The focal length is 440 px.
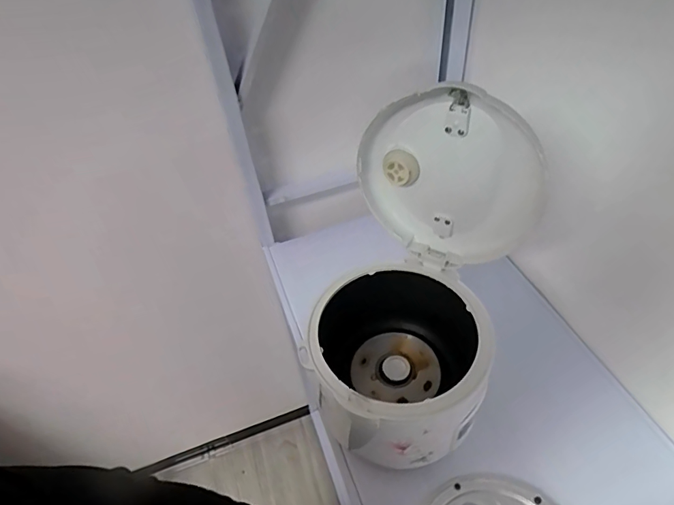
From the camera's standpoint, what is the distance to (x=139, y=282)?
2.208 ft

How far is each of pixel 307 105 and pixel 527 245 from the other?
42.8 centimetres

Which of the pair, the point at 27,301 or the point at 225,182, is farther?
the point at 225,182

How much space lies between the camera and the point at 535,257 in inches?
26.32

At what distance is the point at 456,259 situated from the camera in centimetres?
54.3

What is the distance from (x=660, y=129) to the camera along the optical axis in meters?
0.563

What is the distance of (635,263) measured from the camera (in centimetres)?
60.7

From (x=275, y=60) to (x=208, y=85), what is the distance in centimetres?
12.0

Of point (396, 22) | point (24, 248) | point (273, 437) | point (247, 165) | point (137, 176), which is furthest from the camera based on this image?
point (273, 437)

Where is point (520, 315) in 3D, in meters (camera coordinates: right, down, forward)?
(0.268, 0.092, 0.638)

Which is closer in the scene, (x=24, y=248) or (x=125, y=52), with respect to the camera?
(x=125, y=52)

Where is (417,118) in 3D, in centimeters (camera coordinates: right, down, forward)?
(8.5, -14.2, 46.1)

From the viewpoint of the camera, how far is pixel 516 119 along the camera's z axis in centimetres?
40.4

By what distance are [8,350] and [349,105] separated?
2.387 feet

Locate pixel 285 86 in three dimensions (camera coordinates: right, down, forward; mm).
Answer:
(-81, -264, 692)

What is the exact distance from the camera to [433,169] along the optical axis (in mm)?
492

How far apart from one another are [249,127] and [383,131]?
316 millimetres

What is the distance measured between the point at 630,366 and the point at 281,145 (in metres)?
0.658

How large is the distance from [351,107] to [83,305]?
566mm

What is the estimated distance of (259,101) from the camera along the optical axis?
68.3 cm

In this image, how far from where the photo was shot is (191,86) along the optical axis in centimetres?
55.9

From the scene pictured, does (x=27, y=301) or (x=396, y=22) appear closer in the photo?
(x=27, y=301)

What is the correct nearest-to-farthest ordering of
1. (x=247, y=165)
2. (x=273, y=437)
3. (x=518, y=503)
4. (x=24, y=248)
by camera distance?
(x=518, y=503)
(x=24, y=248)
(x=247, y=165)
(x=273, y=437)
